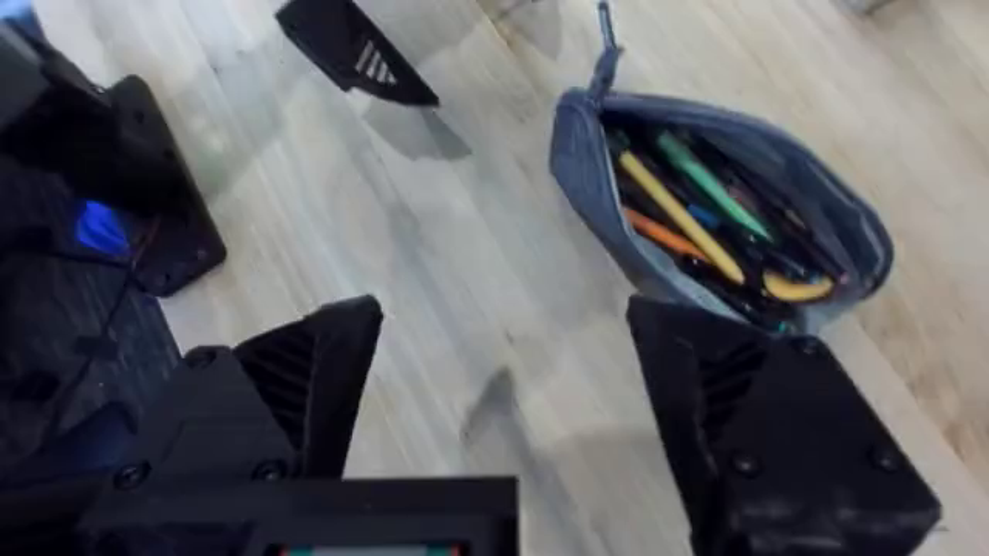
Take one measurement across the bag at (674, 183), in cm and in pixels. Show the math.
Physical size ≈ 22.8 cm
Edge pixels: (560, 103), (848, 306)
Size in pixels = √((848 - 560)² + (306 - 103)²) = 352 px
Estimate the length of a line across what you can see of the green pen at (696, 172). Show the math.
Physical size ≈ 9.3 cm
Edge pixels: (659, 135), (759, 235)
Size in pixels = √((759 - 659)² + (235 - 135)²) = 141 px
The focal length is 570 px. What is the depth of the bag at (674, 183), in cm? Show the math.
Distance = focal length × physical size / size in pixels = 570 × 22.8 / 352 = 36.9 cm
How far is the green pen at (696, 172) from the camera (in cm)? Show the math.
Distance = focal length × physical size / size in pixels = 570 × 9.3 / 141 = 37.6 cm
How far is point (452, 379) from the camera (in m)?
0.421
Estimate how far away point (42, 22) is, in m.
0.543
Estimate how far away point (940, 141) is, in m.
0.398
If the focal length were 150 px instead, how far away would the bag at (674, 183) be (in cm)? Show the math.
Distance = focal length × physical size / size in pixels = 150 × 22.8 / 352 = 9.7 cm
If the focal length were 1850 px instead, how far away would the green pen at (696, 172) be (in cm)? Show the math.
Distance = focal length × physical size / size in pixels = 1850 × 9.3 / 141 = 122.0 cm
